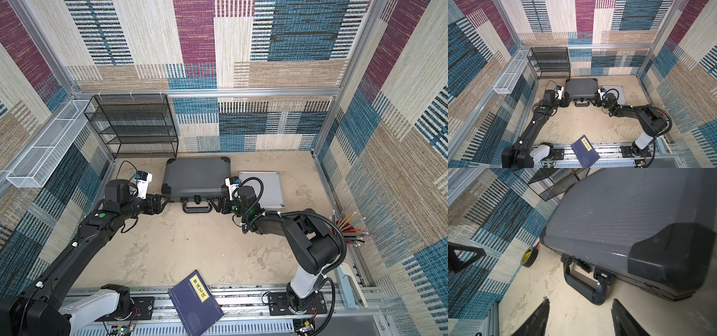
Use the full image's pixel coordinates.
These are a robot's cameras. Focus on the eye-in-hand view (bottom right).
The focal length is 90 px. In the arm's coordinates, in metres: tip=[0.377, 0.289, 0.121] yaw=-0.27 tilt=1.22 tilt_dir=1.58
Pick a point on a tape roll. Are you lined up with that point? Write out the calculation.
Tape roll: pixel (529, 256)
Going straight down, the gripper lands at: (584, 306)
Gap right in the image ≈ -0.367 m
Gap up in the image ≈ 0.247 m
Image right, in the arm's axes = (cos(yaw), sin(yaw)) = (cos(-0.27), sin(-0.27)) = (0.964, -0.267)
Image up, in the arm's axes = (-sin(yaw), cos(yaw)) = (0.267, 0.964)
Move = gap right × image right + gap up × image up = -0.367 × (0.964, -0.267) + 0.247 × (0.267, 0.964) = (-0.288, 0.336) m
New position = tip + move = (0.377, 0.289) + (-0.288, 0.336) = (0.089, 0.625) m
Length of the move = √((-0.288)² + 0.336²) = 0.443 m
Lined up (within 0.02 m)? 0.443 ≥ 0.02, so no
